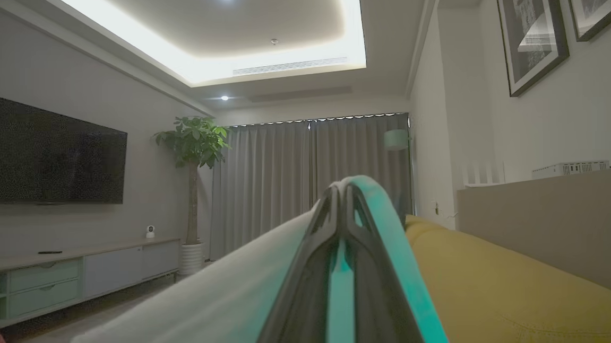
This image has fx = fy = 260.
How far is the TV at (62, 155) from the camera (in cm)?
211.2
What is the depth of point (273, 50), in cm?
283.8
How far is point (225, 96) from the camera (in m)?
3.82
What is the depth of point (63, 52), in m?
2.10
